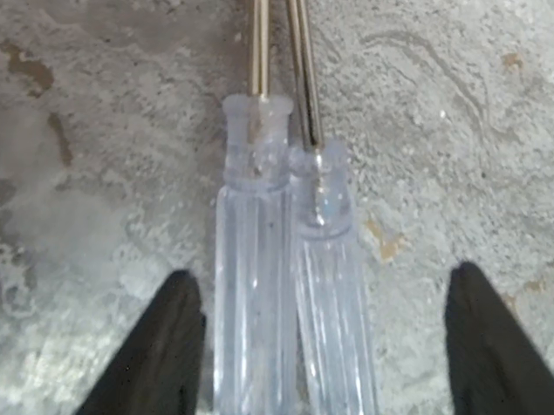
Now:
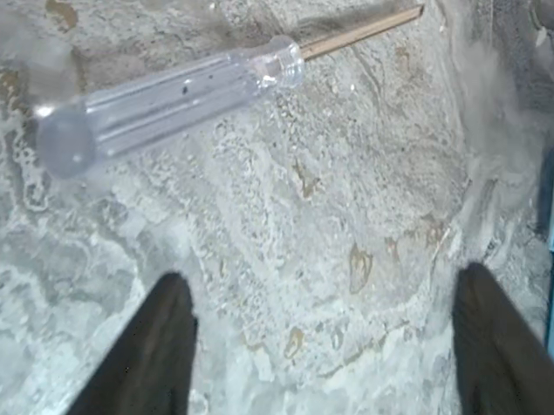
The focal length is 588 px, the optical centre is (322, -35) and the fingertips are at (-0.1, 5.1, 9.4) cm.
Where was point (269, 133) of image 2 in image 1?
[330, 185]
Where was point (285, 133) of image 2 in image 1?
[352, 183]
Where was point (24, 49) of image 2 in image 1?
out of view
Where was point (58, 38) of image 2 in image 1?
[28, 106]
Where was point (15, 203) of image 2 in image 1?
out of view
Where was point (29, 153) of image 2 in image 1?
[4, 250]
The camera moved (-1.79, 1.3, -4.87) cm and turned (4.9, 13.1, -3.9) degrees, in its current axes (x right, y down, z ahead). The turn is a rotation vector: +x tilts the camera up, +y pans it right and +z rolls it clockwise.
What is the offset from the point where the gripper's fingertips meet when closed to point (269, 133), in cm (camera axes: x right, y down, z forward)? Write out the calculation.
In image 1: (330, 185)
Lens distortion: small
Without the rotation = (330, 185) rotated by (-4.9, -13.1, 3.9) degrees = (173, 247)
Disparity in y = 247 − 133 = 114 px
Pixels from centre = 247 − (-35) = 282 px
Depth = (focal length × move down − pixels from centre × move ahead) / disparity = (588 × 1.3 − 282 × (-4.87)) / 114 = (764.4 − (-1373.34)) / 114 = 2137.74 / 114 = 18.8 cm
Right of the camera ≈ -1.7 cm
Down from the camera ≈ 5.0 cm
Offset = (right, down, depth) − fingertips = (-1.7, 5.0, 18.8) − (-0.1, 5.1, 9.4) = (-1.6, -0.1, 9.4) cm
Between the fingers? no
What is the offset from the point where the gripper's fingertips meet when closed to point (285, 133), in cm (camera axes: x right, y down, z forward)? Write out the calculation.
In image 1: (352, 183)
Lens distortion: small
Without the rotation = (352, 183) rotated by (-4.9, -13.1, 3.9) degrees = (197, 244)
Disparity in y = 244 − 133 = 111 px
Pixels from centre = 244 − (-35) = 279 px
Depth = (focal length × move down − pixels from centre × move ahead) / disparity = (588 × 1.3 − 279 × (-4.87)) / 111 = (764.4 − (-1358.73)) / 111 = 2123.13 / 111 = 19.1 cm
Right of the camera ≈ -1.2 cm
Down from the camera ≈ 5.1 cm
Offset = (right, down, depth) − fingertips = (-1.2, 5.1, 19.1) − (-0.1, 5.1, 9.4) = (-1.1, 0.0, 9.7) cm
Between the fingers? no
